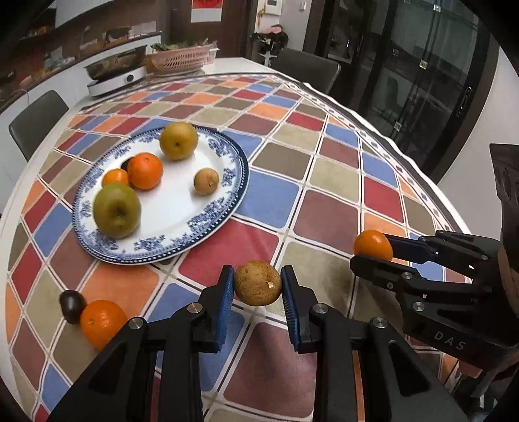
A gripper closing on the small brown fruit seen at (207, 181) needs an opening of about 0.025 m.
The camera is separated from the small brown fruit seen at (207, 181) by 0.181 m.
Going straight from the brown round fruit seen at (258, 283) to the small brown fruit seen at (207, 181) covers 0.115 m.
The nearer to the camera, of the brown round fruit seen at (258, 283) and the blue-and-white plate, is the brown round fruit.
